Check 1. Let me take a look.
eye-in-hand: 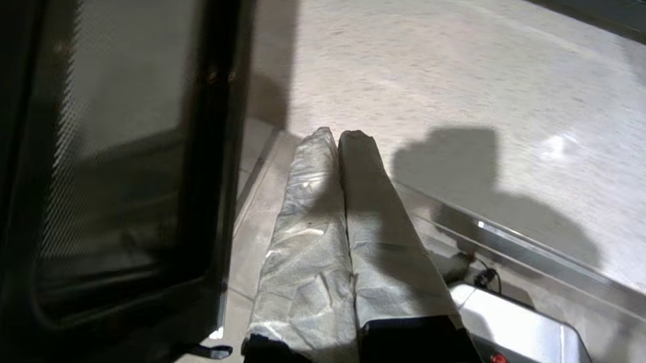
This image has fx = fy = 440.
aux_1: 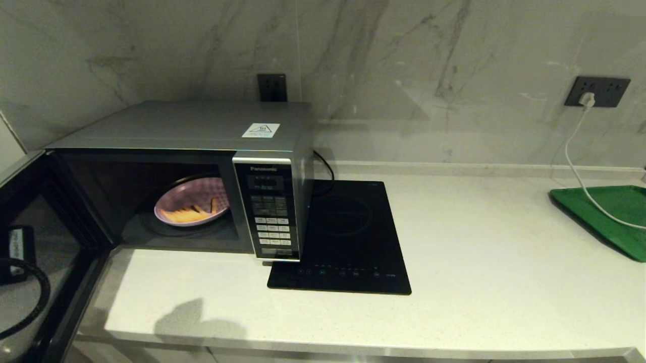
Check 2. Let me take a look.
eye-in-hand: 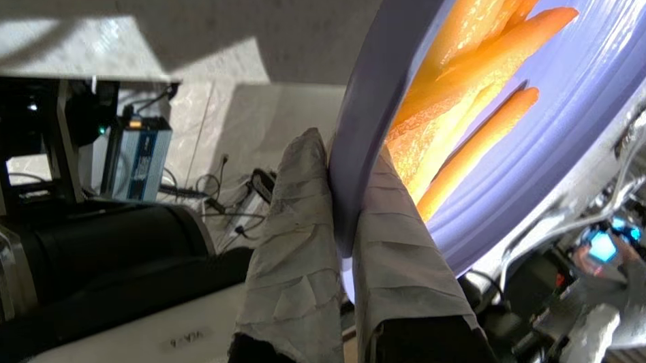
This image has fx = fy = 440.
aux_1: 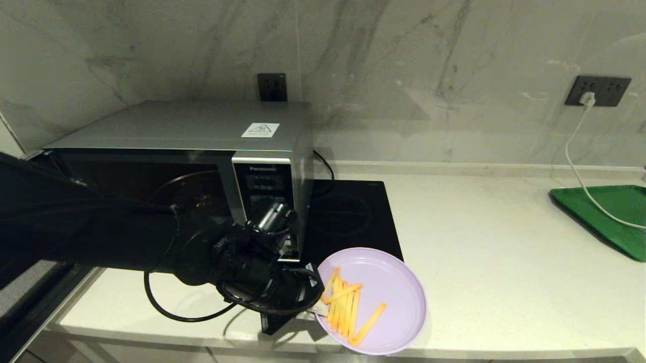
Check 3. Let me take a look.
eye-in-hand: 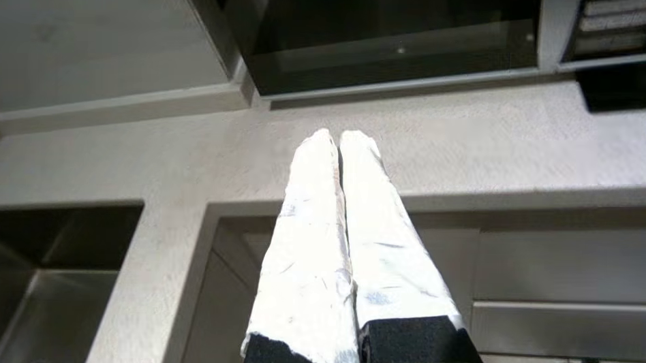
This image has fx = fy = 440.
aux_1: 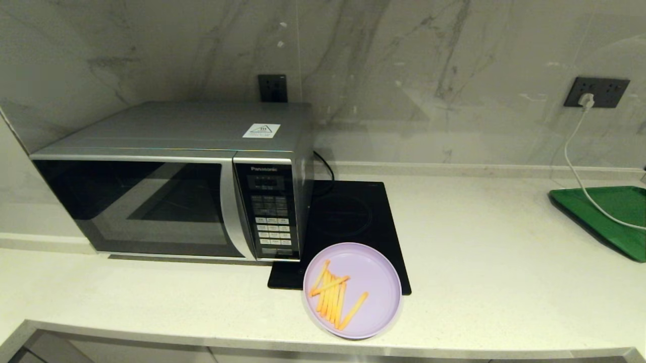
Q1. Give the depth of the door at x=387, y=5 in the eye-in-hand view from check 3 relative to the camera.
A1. approximately 494 mm

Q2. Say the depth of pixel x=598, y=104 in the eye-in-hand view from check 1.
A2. approximately 382 mm

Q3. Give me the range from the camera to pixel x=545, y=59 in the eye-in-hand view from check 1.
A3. approximately 388 mm

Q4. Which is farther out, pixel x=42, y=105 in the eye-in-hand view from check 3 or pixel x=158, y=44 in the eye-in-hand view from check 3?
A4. pixel x=42, y=105 in the eye-in-hand view from check 3

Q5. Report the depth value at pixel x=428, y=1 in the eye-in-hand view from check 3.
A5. approximately 487 mm

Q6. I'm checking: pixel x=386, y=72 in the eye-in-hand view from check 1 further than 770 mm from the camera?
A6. no

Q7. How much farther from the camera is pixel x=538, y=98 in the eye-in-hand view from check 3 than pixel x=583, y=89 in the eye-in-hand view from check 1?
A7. 184 mm

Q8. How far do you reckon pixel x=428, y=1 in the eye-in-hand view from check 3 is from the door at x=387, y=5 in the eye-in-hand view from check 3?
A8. approximately 44 mm

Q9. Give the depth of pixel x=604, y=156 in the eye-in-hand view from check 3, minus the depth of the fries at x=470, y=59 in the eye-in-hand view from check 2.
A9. 368 mm

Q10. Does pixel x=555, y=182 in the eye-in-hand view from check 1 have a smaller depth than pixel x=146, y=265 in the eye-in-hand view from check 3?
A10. yes

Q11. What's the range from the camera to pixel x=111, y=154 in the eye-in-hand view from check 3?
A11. approximately 693 mm

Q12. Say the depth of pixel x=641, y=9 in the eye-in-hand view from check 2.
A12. approximately 191 mm

